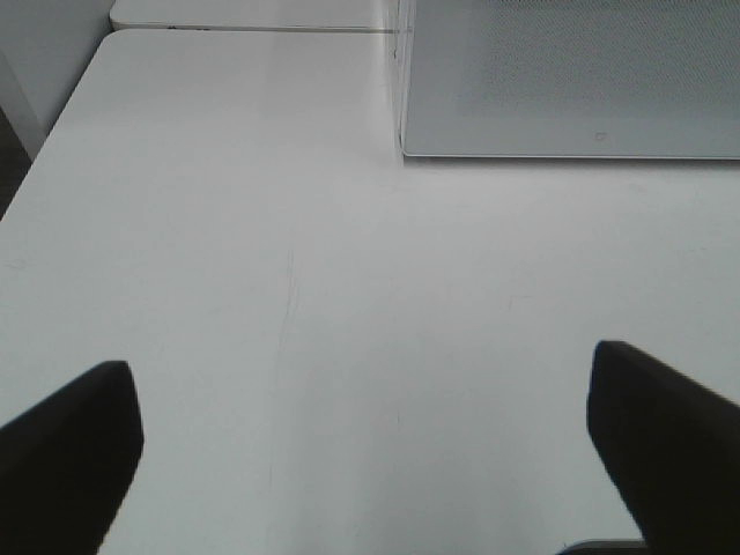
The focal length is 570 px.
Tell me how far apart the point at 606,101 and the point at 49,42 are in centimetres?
53.5

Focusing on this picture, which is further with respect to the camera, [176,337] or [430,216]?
[430,216]

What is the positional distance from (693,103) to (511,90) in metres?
0.156

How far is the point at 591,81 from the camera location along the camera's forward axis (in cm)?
47.4

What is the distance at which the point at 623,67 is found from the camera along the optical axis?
1.520 ft

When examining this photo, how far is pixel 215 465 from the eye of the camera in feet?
1.185

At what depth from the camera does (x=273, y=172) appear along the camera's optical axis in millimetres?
536

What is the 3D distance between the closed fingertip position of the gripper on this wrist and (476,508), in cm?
26.5

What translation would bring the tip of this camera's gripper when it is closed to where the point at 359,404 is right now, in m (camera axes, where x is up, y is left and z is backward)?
(-0.072, 0.006, -0.268)

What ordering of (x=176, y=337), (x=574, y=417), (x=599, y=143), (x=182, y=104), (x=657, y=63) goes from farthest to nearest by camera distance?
(x=182, y=104) > (x=599, y=143) > (x=657, y=63) > (x=176, y=337) > (x=574, y=417)

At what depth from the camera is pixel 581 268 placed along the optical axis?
1.525ft

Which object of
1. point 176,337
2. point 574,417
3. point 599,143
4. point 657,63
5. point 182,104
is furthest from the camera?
point 182,104

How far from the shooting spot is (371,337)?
16.64 inches

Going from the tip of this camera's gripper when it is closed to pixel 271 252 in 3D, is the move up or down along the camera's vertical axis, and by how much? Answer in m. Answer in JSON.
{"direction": "up", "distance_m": 0.031}

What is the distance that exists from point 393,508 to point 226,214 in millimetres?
280

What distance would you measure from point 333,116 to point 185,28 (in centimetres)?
25.3

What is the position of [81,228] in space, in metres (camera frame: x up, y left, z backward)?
(0.020, 0.243, -0.489)

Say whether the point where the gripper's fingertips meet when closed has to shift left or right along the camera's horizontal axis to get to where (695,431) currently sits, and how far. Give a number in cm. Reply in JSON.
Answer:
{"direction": "right", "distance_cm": 5.0}

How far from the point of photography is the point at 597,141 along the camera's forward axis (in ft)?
1.707

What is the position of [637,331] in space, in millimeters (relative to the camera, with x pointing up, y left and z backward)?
(-59, -201, -428)

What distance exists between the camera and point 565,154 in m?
0.531

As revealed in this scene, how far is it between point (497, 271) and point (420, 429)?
150mm

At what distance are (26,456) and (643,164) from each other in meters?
0.567

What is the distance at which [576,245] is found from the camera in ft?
1.574

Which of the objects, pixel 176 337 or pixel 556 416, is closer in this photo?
pixel 556 416

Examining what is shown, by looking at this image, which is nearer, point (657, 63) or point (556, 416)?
point (556, 416)

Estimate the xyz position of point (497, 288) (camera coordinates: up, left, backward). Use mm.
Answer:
(-29, -103, -452)
